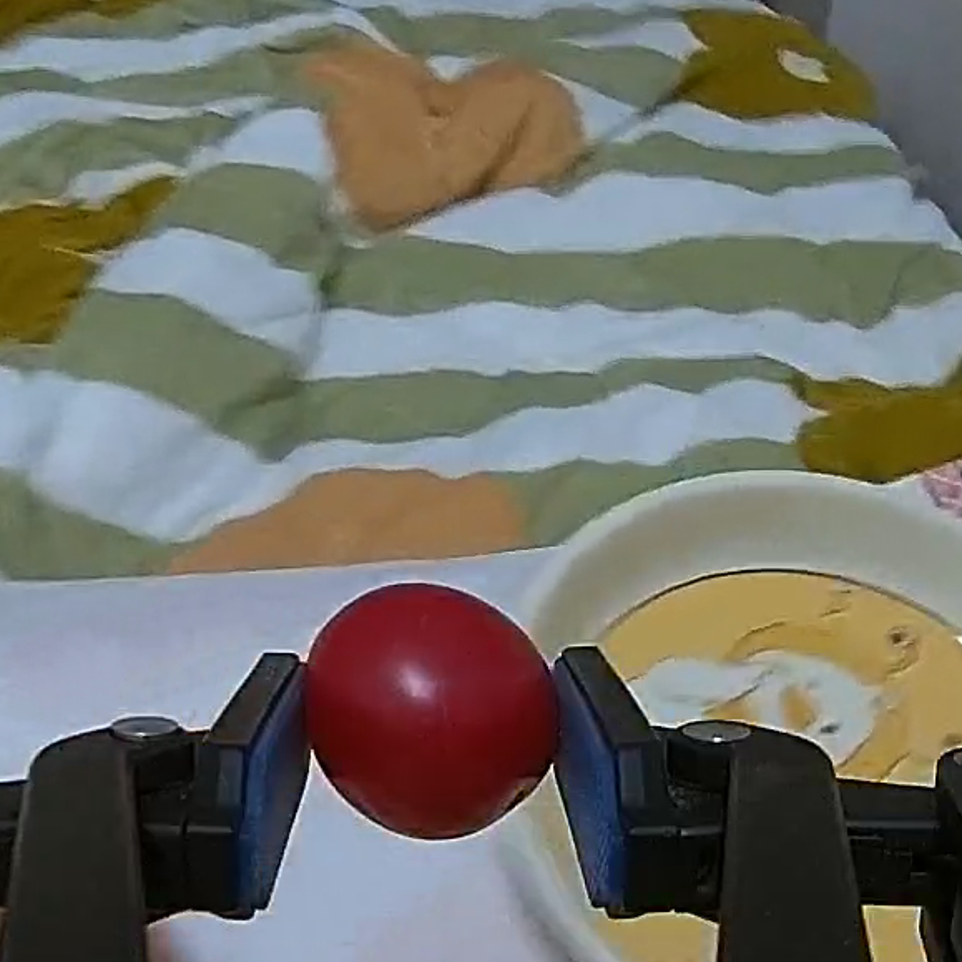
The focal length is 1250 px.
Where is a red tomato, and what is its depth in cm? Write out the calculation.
Pixel: (432, 711)
Edges: (431, 584), (431, 838)
Size in the image = 838 − 584 = 254 px
Physical size ≈ 2.9 cm
Distance from the camera = focal length × physical size / size in the image = 1250 × 2.9 / 254 = 14.3 cm
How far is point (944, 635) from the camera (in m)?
0.371
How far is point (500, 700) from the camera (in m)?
0.134
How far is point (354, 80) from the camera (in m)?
0.899
